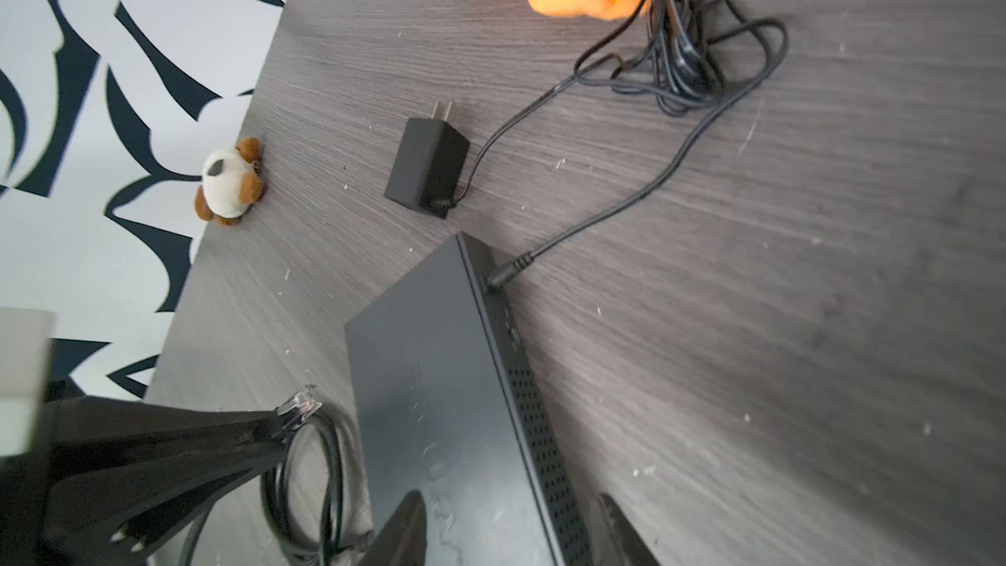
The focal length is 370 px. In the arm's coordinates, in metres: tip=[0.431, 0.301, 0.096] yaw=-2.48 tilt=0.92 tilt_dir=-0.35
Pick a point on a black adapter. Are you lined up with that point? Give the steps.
Black adapter: pixel (434, 148)
Going straight down, the gripper lands at: (612, 470)
Error right in the image ~ -0.081 m
Error up in the image ~ 0.159 m
Image right, in the arm's axes = (cos(yaw), sin(yaw)) = (cos(-2.48), sin(-2.48)) = (-0.789, -0.614)
Image up, in the arm's axes = (-sin(yaw), cos(yaw)) = (0.614, -0.789)
Move = error right * image right + error up * image up = -0.081 * (-0.789, -0.614) + 0.159 * (0.614, -0.789) = (0.162, -0.076) m
Target = tip + move = (0.431, 0.301) + (0.162, -0.076) = (0.593, 0.225) m
Distance to move = sqrt(0.162**2 + (-0.076)**2) = 0.179 m
Lined up (within 0.02 m)? 0.179 >= 0.02, so no
